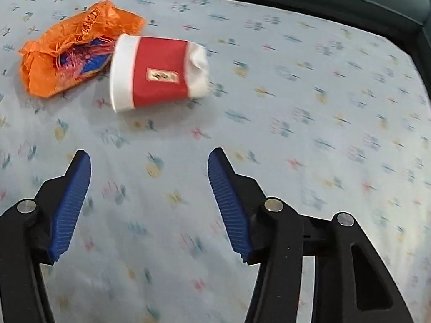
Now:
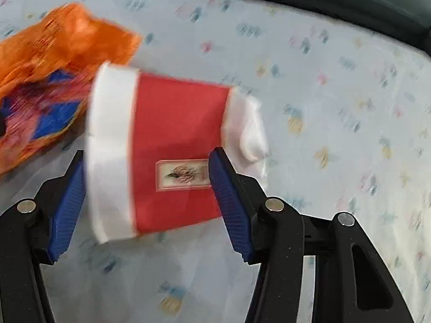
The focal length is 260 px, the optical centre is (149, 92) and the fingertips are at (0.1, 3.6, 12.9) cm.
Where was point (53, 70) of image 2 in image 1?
[94, 38]
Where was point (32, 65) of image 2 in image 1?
[81, 35]
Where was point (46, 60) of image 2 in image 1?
[90, 32]
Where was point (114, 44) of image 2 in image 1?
[130, 23]
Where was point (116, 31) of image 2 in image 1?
[132, 15]
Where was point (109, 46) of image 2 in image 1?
[127, 25]
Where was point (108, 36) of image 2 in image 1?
[127, 19]
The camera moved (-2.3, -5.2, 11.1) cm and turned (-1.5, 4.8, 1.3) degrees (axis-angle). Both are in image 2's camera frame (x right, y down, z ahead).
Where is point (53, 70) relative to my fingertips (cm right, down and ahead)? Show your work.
Match in image 1: (94, 38)
Lens distortion: small
With the camera's turn undone = (94, 38) rotated by (1.5, -4.8, -1.3) degrees = (69, 31)
Disparity in y = 31 - 70 = -39 px
Pixels from centre = 31 - 92 = -61 px
Depth = (focal length * move down - pixels from centre * move ahead) / disparity = (260 * (-5.2) - (-61) * 11.1) / (-39) = (-1352 - (-677.1)) / (-39) = -674.9 / (-39) = 17.3 cm
Right of the camera ~ -6.7 cm
Down from the camera ~ -1.5 cm
From the fingertips = (right, down, depth) - fingertips = (-6.7, -1.5, 17.3) - (0.1, 3.6, 12.9) = (-6.8, -5.1, 4.4) cm
Is that point where the fingertips would close? no
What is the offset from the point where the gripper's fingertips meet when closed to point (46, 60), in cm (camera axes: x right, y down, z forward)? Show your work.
Match in image 1: (90, 32)
Lens distortion: small
With the camera's turn undone = (90, 32) rotated by (1.5, -4.8, -1.3) degrees = (65, 25)
Disparity in y = 25 - 60 = -35 px
Pixels from centre = 25 - 92 = -67 px
Depth = (focal length * move down - pixels from centre * move ahead) / disparity = (260 * (-5.2) - (-67) * 11.1) / (-35) = (-1352 - (-743.7)) / (-35) = -608.3 / (-35) = 17.4 cm
Right of the camera ~ -7.3 cm
Down from the camera ~ -2.3 cm
From the fingertips = (right, down, depth) - fingertips = (-7.3, -2.3, 17.4) - (0.1, 3.6, 12.9) = (-7.4, -5.9, 4.5) cm
Is that point where the fingertips would close? no
